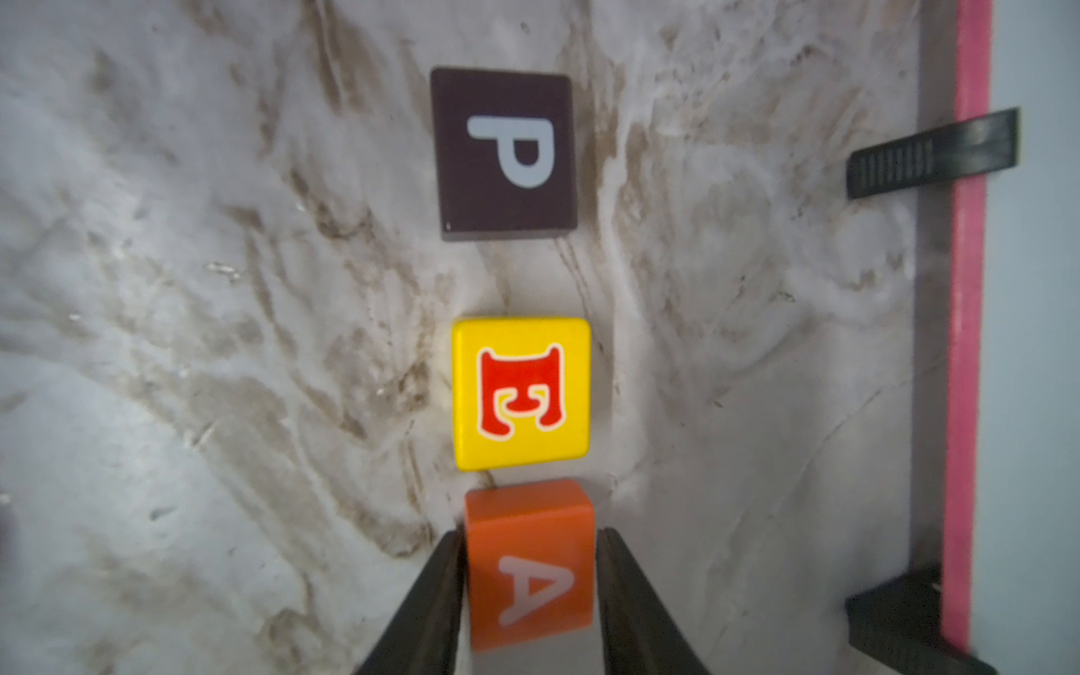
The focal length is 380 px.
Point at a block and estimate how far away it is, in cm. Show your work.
Position in the image: (523, 376)
Edges: (521, 318), (523, 464)
Size in the image = √((523 − 521)² + (464 − 318)²) = 146 px
True size ≈ 2.9 cm
Depth = focal length × true size / size in the image = 380 × 2.9 / 146 = 7.5 cm
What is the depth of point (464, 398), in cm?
7.6
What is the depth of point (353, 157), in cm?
8.4
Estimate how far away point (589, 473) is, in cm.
10.5
